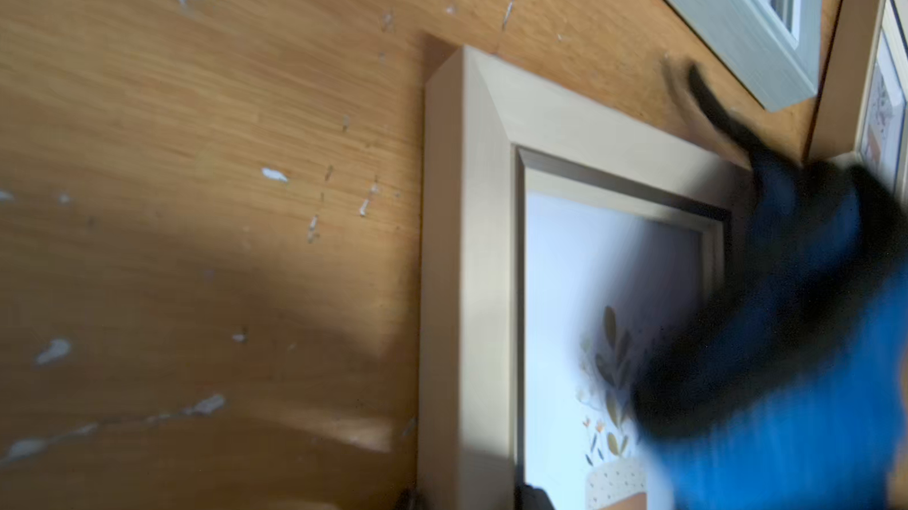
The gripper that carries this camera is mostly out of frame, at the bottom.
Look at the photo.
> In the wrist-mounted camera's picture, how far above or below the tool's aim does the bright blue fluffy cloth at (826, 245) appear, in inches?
1.9 inches up.
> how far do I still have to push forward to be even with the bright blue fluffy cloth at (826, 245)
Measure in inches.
1.6 inches.
